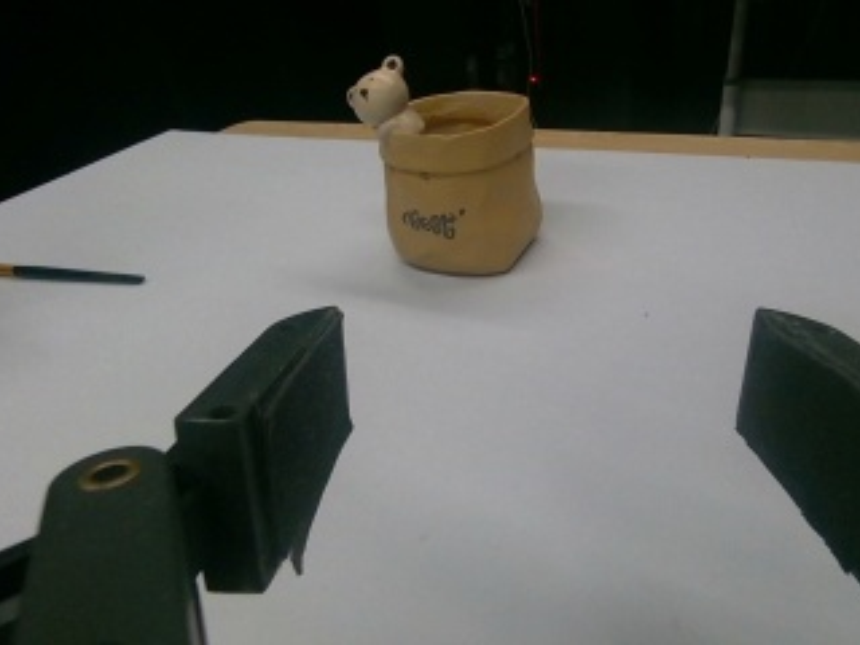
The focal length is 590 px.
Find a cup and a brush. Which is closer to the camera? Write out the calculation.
Cup: at (460, 186), depth ≈ 27.6 cm
Brush: at (47, 272), depth ≈ 38.2 cm
Comparison: 27.6 < 38.2
Answer: cup
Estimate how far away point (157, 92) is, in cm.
87.3
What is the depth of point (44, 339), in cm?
31.9
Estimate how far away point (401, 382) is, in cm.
24.9
